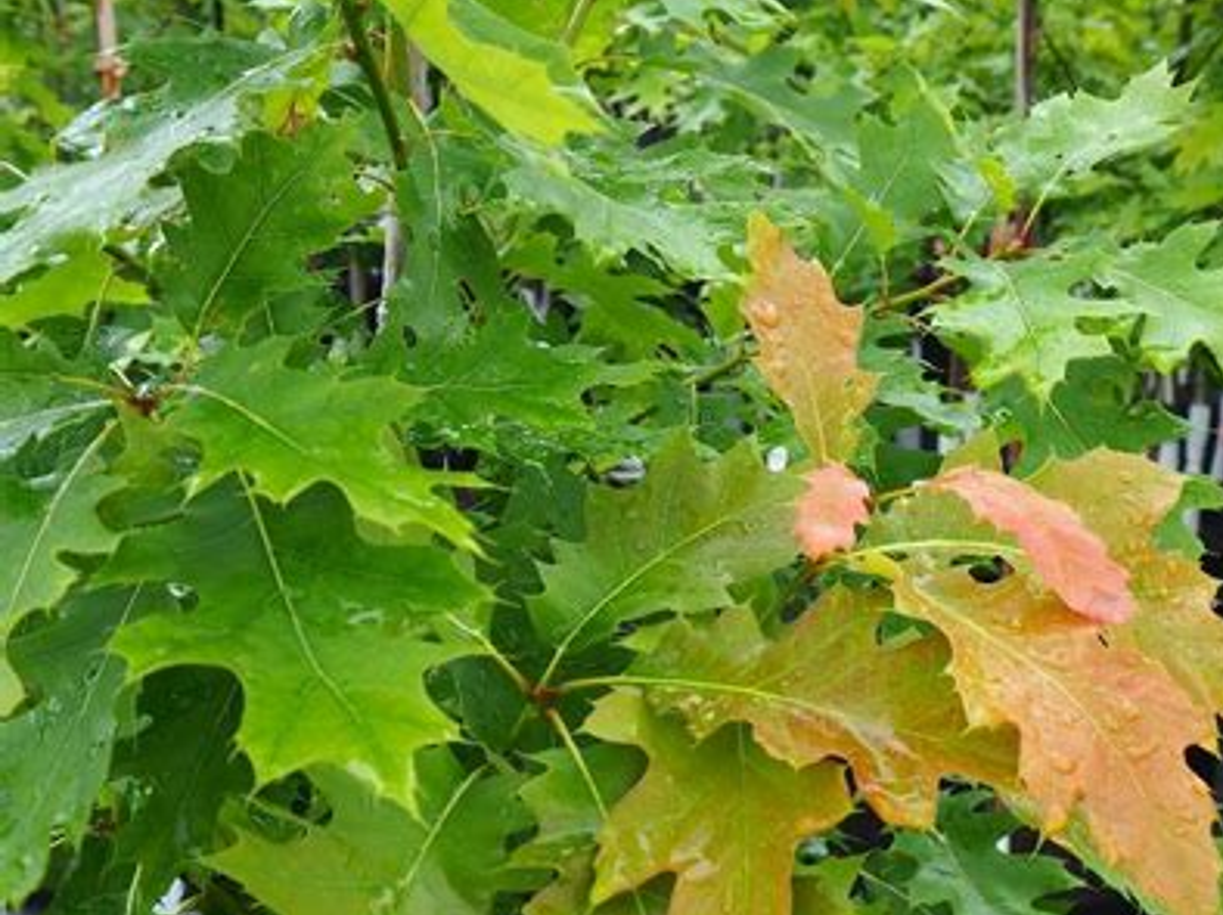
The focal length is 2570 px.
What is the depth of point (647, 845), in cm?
79.6
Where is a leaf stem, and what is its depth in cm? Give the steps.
Location: (575, 758)
Endpoints: (550, 708), (606, 817)
Span in the image = √((606 - 550)² + (817 - 708)²) = 123 px
True span ≈ 4.1 cm
Distance = focal length × true span / span in the image = 2570 × 4.1 / 123 = 85.7 cm
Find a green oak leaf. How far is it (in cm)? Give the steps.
Location: (302, 631)
Endpoints: (138, 531), (451, 727)
Span in the image = √((451 - 138)² + (727 - 531)²) = 369 px
True span ≈ 11.3 cm
Distance = focal length × true span / span in the image = 2570 × 11.3 / 369 = 78.7 cm
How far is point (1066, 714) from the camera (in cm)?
77.0
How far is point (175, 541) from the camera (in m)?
0.816
